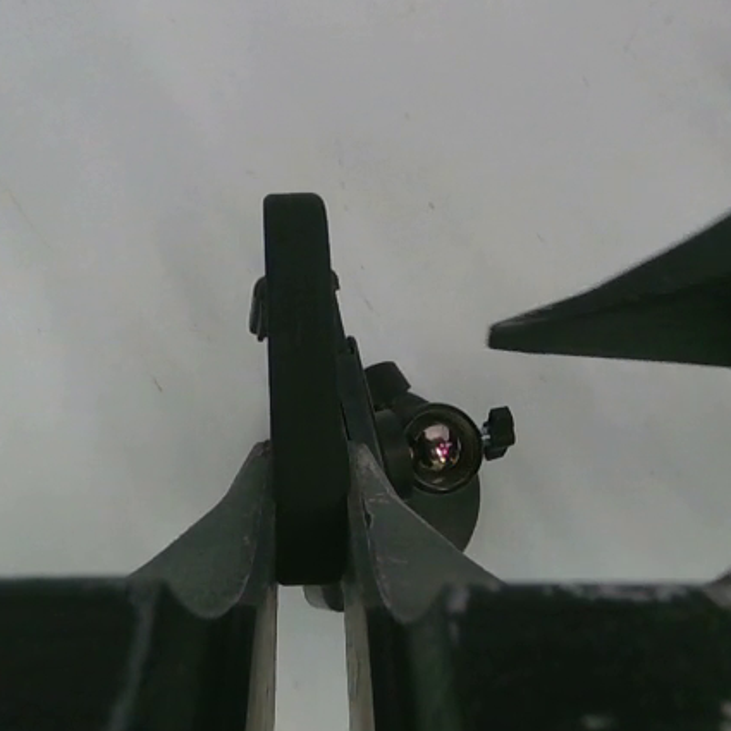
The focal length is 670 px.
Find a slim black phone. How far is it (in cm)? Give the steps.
Location: (298, 324)
Opposite edges: (287, 195), (320, 584)
Size in the image = sqrt((320 - 287)^2 + (584 - 195)^2) = 390 px
Real size: about 7.5 cm
Distance = focal length * real size / size in the image = 670 * 7.5 / 390 = 12.9 cm
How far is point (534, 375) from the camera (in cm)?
38.8
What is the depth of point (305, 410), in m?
0.117
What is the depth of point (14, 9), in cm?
46.6
